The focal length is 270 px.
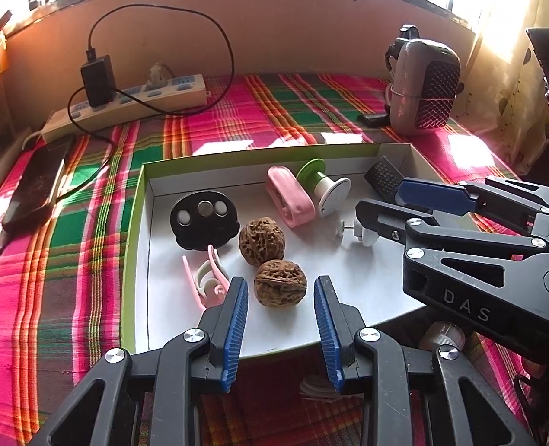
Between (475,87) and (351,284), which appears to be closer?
(351,284)

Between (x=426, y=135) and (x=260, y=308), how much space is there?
1.098ft

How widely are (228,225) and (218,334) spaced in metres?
0.106

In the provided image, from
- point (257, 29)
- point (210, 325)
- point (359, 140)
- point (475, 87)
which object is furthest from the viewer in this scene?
point (475, 87)

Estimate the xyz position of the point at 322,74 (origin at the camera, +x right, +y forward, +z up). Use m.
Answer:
(0.091, 0.452, 0.287)

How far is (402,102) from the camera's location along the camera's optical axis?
0.896 feet

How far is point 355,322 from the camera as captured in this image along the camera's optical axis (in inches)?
3.37

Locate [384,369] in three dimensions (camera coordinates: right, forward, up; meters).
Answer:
(0.030, 0.062, -0.041)

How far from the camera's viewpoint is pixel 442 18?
0.380 metres

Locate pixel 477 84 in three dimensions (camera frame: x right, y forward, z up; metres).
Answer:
(0.548, 0.488, 0.370)

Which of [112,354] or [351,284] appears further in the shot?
[351,284]

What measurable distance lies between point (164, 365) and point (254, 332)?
8.5 cm

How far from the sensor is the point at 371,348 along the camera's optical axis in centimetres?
7.1

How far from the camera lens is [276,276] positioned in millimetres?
142

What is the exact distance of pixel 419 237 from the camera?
4.13 inches

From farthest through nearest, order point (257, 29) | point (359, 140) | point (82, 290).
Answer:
point (257, 29), point (359, 140), point (82, 290)

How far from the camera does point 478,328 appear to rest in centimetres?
6.6

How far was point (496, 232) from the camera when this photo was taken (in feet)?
0.674

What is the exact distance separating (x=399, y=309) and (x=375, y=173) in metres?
0.116

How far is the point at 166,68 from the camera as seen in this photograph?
360 millimetres

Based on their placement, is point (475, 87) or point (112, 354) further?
point (475, 87)

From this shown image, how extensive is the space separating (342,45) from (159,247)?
0.483 m

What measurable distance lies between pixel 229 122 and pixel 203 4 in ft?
0.791
